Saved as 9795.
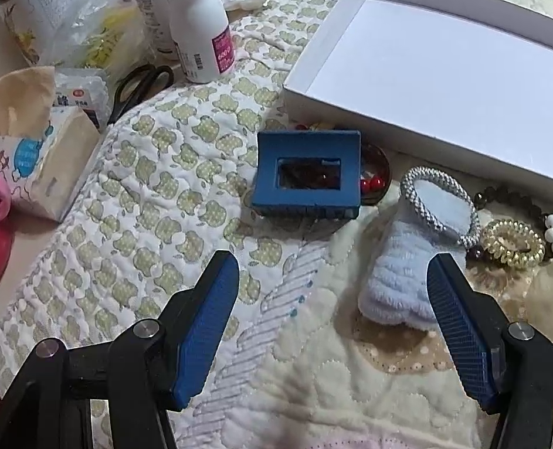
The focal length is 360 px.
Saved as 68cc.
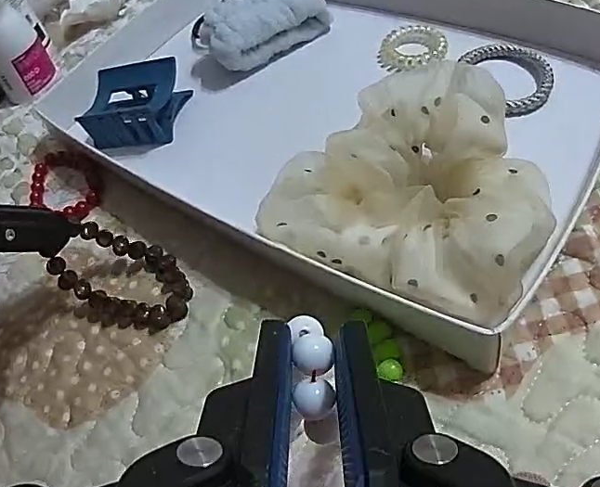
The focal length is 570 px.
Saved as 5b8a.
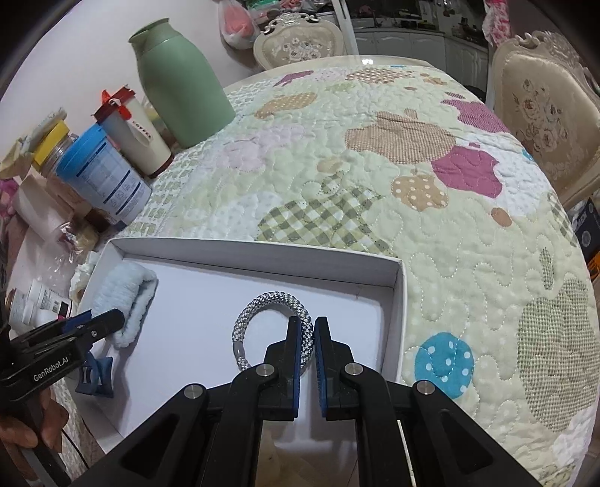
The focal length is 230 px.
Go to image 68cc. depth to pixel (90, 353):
0.27 m
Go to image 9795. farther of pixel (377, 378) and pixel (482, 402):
pixel (377, 378)
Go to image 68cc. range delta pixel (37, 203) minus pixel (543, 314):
0.12 m
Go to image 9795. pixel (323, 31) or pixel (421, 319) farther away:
pixel (323, 31)
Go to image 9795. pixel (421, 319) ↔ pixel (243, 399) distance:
0.11 m
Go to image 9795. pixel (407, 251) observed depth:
0.18 m
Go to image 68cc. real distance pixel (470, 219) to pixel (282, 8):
0.21 m
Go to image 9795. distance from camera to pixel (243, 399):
0.19 m
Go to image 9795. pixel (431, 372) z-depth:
0.18 m
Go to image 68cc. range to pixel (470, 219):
0.22 m
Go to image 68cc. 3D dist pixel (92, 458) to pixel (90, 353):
0.06 m
